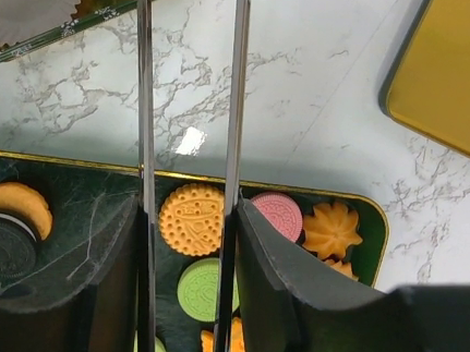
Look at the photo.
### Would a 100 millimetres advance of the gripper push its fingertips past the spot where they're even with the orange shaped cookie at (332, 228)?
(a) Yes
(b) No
(a)

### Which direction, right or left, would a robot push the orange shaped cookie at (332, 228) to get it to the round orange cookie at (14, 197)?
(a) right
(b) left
(b)

